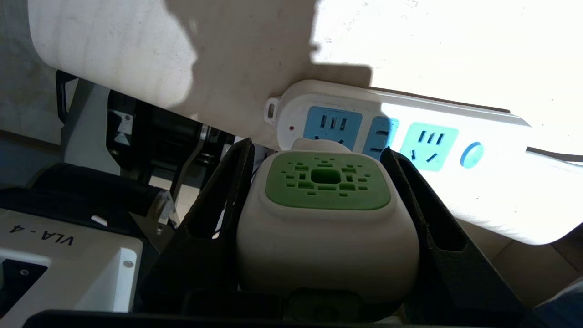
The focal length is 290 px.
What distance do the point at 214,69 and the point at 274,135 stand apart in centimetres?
6.5

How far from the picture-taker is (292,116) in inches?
7.44

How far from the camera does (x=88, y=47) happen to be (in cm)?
19.7

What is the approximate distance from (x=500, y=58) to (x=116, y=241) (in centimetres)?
41.0

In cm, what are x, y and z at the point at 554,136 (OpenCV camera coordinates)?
(20.8, -2.5, 23.5)

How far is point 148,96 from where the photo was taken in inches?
8.70

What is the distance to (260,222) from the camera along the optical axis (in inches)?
3.11

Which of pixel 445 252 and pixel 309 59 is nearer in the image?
pixel 445 252

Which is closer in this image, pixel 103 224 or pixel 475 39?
pixel 475 39

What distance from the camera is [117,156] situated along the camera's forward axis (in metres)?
0.782

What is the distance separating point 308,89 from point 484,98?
0.438 ft

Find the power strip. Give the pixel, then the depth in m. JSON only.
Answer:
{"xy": [428, 146], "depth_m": 0.202}

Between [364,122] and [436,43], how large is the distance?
0.072m

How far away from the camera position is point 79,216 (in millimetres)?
355

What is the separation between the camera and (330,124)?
0.631 ft

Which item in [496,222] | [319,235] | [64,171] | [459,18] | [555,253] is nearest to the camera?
[319,235]

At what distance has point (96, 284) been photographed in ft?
1.002

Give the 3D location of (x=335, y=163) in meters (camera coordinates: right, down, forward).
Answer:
(0.014, -0.001, 0.098)
